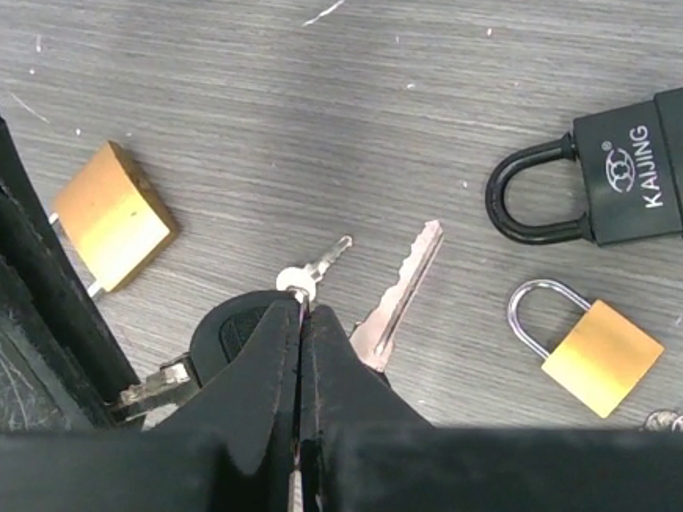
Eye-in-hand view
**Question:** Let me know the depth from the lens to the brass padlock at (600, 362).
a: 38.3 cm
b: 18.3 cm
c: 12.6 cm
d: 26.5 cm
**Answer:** d

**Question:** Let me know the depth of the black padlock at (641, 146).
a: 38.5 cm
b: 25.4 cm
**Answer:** b

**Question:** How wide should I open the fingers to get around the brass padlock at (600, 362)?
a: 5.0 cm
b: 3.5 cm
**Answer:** b

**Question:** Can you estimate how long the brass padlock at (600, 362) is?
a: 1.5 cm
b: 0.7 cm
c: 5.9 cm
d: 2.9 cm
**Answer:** c

